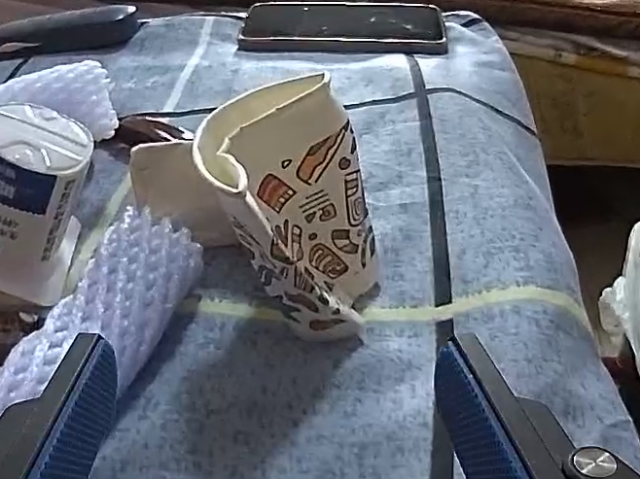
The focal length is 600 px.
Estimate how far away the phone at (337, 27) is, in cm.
47.1
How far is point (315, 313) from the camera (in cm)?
19.7
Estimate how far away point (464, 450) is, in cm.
9.8
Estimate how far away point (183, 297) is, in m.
0.22
